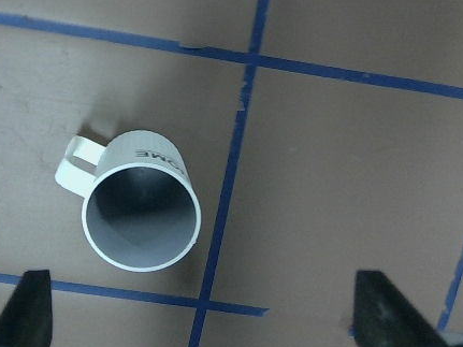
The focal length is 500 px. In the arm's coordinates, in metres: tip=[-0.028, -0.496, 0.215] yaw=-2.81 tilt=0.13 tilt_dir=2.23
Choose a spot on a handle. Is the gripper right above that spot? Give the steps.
Handle: pixel (75, 177)
Where the gripper would land: (165, 109)
Gap right in the picture: about -0.071 m
Gap up in the picture: about -0.051 m
Picture right, in the arm's axes = (cos(yaw), sin(yaw)) = (cos(-2.81), sin(-2.81)) = (-0.946, -0.326)
Picture up, in the arm's axes = (-sin(yaw), cos(yaw)) = (0.326, -0.946)
Move = gap right * picture right + gap up * picture up = -0.071 * (-0.946, -0.326) + (-0.051) * (0.326, -0.946) = (0.051, 0.071) m
New position = tip + move = (-0.028, -0.496) + (0.051, 0.071) = (0.023, -0.425) m
Distance to move = sqrt(0.051^2 + 0.071^2) = 0.087 m
Lined up (within 0.02 m)? 0.087 >= 0.02, so no
